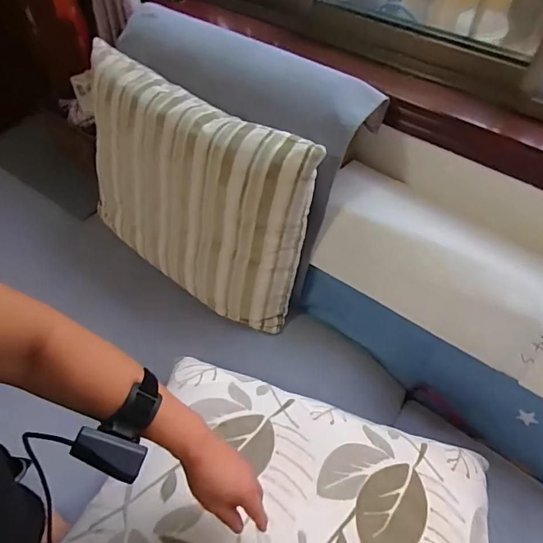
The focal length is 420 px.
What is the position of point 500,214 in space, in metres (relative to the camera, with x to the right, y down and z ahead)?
(0.438, -0.109, 0.803)

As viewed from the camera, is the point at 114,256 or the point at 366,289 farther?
the point at 114,256

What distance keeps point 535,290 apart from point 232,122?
0.631m

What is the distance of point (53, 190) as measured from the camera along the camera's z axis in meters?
1.317

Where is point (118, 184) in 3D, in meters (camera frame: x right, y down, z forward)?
(-0.396, -0.227, 1.099)

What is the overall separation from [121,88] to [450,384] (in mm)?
947

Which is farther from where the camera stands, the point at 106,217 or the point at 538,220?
the point at 106,217

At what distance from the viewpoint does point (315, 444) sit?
70.3 centimetres

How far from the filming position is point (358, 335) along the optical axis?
0.949 m

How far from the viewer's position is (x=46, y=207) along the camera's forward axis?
1260mm

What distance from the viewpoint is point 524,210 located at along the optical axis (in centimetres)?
77.5

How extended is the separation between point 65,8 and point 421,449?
152.5 centimetres

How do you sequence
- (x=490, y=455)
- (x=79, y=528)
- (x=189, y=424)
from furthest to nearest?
(x=490, y=455), (x=79, y=528), (x=189, y=424)

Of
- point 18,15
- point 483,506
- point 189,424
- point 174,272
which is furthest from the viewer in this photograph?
point 18,15

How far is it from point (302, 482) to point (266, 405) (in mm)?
143

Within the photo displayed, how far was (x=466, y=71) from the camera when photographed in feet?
2.715

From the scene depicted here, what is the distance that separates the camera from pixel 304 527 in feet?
1.954

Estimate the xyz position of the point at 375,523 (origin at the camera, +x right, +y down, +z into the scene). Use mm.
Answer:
(153, 370, 622)

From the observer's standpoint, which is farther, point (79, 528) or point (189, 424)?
point (79, 528)

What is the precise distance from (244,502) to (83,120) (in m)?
1.133

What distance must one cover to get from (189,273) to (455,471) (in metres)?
0.691

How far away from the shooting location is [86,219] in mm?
1252

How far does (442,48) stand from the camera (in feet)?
2.771
